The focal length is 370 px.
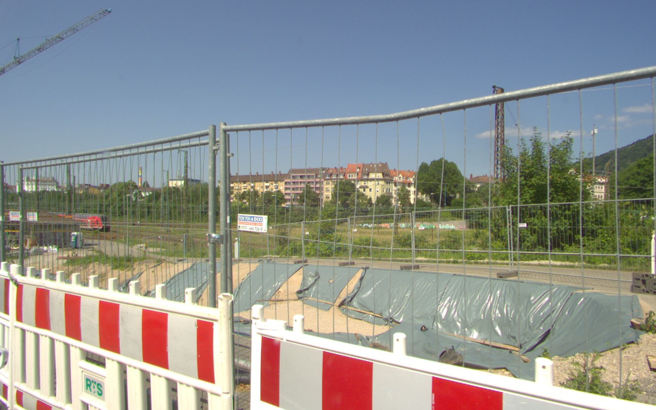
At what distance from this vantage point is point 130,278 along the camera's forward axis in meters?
24.0

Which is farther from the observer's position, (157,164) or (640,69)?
(157,164)

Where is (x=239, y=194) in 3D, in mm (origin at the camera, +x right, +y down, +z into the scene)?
(-515, -58, 2132)

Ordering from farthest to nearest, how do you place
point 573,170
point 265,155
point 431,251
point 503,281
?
1. point 431,251
2. point 573,170
3. point 503,281
4. point 265,155

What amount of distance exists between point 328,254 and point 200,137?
2166 centimetres

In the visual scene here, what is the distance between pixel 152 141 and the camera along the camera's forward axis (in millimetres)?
2596

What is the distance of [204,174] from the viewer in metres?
2.67

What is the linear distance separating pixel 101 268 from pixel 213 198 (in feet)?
98.4

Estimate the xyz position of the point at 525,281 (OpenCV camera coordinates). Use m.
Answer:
(5.07, 1.89, 9.33)

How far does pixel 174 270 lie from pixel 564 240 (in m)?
21.8

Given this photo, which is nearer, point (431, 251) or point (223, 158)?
point (223, 158)

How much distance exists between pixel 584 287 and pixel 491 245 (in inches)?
336

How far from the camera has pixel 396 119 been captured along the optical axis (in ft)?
5.53

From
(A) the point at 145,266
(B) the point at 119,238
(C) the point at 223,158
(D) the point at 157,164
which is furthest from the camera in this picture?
(B) the point at 119,238

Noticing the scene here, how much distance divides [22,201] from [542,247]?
15825mm

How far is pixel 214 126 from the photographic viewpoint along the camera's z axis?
2.24 metres

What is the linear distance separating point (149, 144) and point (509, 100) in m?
2.30

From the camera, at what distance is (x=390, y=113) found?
1.66 m

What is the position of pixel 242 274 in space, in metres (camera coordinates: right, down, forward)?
(-4.44, 3.49, 19.15)

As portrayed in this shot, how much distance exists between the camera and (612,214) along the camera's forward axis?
14.7 metres

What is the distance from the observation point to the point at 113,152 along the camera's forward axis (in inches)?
118

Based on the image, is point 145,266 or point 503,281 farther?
point 145,266

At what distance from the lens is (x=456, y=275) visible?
429 inches
